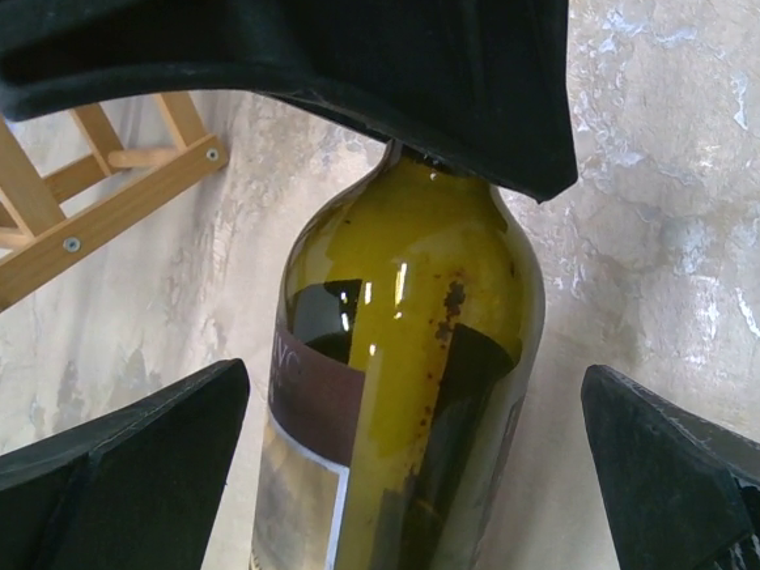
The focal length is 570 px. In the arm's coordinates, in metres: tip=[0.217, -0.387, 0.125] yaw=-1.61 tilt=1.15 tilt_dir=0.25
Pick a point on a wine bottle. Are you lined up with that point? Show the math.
Wine bottle: at (412, 301)
Going straight down, the gripper lands at: (413, 376)
Gap right in the picture: about 0.013 m
Gap up in the picture: about 0.015 m
Picture right, in the arm's axes = (cos(yaw), sin(yaw)) = (cos(-1.61), sin(-1.61)) = (-0.039, -0.999)
Picture up, in the arm's axes = (-sin(yaw), cos(yaw)) = (0.999, -0.039)
Move = gap right * picture right + gap up * picture up = 0.013 * (-0.039, -0.999) + 0.015 * (0.999, -0.039) = (0.014, -0.014) m
Goal = tip + move = (0.217, -0.387) + (0.014, -0.014) = (0.231, -0.401) m
Distance to move = sqrt(0.014^2 + (-0.014)^2) = 0.01980 m
Lined up (within 0.02 m)? 0.01980 < 0.02, so yes
